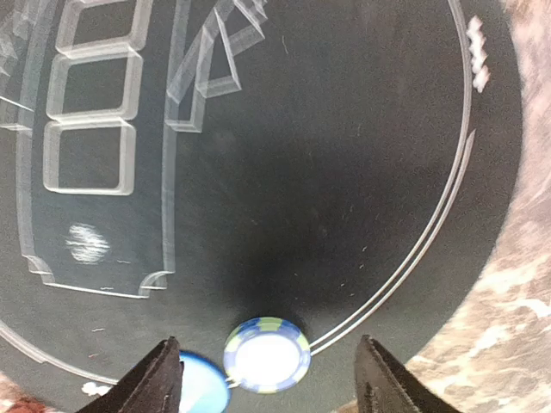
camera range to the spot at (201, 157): 122mm.
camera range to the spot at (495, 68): 124mm.
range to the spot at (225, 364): 124mm.
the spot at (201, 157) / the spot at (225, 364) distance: 95mm.
